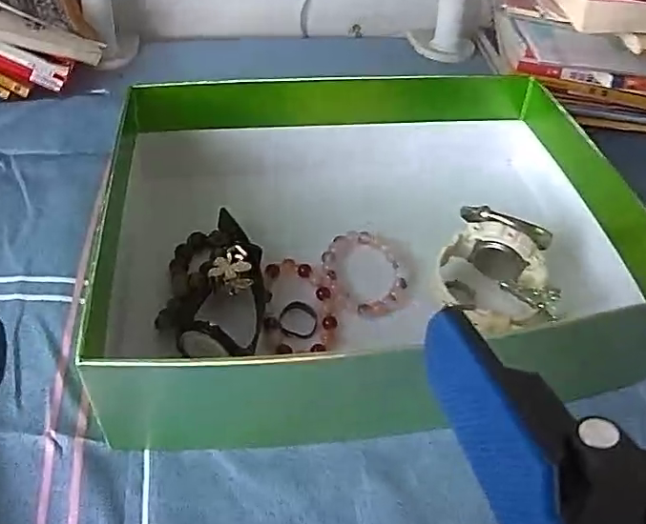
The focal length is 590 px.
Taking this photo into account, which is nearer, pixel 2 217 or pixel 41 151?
pixel 2 217

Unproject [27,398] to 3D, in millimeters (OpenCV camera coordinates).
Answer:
(-142, 73, 260)

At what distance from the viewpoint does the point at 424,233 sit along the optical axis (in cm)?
36.6

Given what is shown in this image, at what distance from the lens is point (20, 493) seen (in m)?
0.22

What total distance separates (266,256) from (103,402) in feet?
0.48

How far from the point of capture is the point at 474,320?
0.30 meters

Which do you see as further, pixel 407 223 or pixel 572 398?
pixel 407 223

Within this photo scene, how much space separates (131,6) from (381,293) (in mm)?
426

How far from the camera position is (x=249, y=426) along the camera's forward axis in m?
0.24

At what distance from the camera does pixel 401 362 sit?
0.724 ft

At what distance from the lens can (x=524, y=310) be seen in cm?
31.0

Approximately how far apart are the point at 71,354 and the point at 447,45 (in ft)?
1.51

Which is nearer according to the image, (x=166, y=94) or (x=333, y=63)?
(x=166, y=94)

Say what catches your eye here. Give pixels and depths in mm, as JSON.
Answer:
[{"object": "green box", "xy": [366, 396], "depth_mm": 236}]

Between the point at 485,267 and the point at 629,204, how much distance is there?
0.09 m

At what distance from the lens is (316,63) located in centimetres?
54.9

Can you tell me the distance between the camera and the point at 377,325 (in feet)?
1.03

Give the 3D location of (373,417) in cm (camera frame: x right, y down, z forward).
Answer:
(2.4, 6.9, 25.2)
